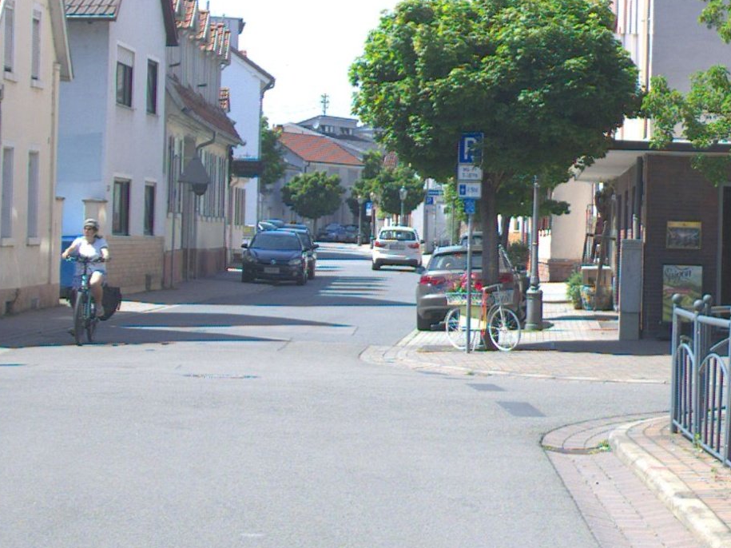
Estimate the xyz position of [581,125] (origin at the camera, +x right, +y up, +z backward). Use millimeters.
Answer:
(2930, 2009, -37094)

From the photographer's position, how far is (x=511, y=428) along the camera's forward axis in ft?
71.6

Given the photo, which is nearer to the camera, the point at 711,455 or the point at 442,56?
the point at 711,455

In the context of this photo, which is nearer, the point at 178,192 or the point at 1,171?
the point at 1,171

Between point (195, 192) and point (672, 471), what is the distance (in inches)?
2009

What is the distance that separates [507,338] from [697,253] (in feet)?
11.3

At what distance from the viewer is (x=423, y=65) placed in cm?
3854

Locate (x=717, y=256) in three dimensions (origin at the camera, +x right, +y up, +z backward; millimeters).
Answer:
(5183, 252, -40119)

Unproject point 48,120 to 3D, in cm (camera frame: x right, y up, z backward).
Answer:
(-553, 267, -4816)

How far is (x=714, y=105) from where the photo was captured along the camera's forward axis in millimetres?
35117

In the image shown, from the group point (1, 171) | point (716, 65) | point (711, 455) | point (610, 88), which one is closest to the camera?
point (711, 455)

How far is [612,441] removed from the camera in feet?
70.2

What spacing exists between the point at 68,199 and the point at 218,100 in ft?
68.8

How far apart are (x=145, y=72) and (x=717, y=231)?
21268 millimetres

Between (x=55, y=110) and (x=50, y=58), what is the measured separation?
1.02 m

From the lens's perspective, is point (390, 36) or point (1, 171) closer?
point (390, 36)

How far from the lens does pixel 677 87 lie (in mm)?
35142

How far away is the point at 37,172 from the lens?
47513 mm

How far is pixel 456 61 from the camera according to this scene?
3721 cm

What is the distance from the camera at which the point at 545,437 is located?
830 inches

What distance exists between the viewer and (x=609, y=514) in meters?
14.8

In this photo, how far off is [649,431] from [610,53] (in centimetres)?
1673

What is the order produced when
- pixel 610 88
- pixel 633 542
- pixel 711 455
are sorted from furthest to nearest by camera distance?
pixel 610 88
pixel 711 455
pixel 633 542
